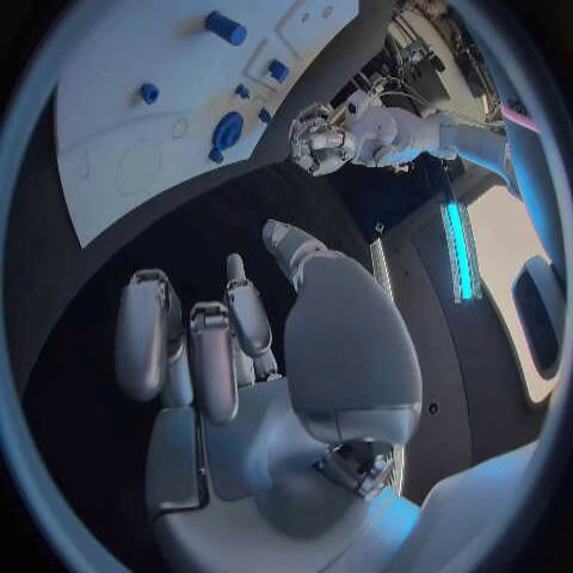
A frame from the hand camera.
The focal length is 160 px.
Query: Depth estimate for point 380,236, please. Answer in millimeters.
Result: 2745 millimeters
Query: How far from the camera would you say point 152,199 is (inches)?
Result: 7.4 inches
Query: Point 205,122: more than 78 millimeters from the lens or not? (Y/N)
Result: Y
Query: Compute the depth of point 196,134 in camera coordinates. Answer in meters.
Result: 0.167 meters
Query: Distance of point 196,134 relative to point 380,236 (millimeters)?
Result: 3337 millimeters
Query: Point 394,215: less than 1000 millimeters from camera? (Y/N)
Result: N
